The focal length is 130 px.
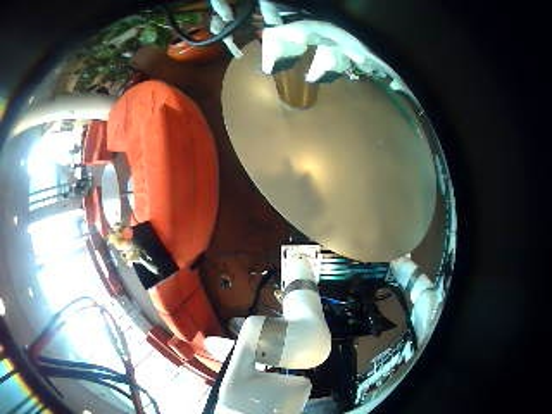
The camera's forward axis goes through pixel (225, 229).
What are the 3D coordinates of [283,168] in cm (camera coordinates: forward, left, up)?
(28.3, -14.5, 15.1)

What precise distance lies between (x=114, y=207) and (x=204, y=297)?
161.8 centimetres

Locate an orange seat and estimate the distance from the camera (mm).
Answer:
(164,156), 578 mm

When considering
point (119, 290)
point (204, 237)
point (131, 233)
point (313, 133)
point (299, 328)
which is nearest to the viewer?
point (299, 328)

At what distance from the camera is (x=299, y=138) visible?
24.4 cm

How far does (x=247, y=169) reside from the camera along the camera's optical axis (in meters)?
0.322

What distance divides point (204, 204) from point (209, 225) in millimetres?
185

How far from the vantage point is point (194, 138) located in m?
0.738

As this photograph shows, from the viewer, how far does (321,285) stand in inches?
14.95

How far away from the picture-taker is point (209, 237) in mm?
1075

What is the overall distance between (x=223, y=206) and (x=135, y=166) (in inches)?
37.99

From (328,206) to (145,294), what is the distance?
316.6 cm

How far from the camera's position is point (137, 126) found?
35.33 inches

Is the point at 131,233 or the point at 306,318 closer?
the point at 306,318

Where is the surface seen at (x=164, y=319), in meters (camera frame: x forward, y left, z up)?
(1.107, 0.635, -0.960)

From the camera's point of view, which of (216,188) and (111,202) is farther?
(111,202)

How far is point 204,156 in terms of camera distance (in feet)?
2.741

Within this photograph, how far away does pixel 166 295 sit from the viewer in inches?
41.28
